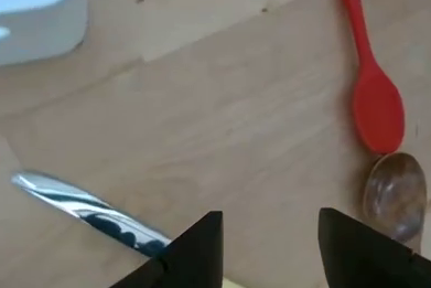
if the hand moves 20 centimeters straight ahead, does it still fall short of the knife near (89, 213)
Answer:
no
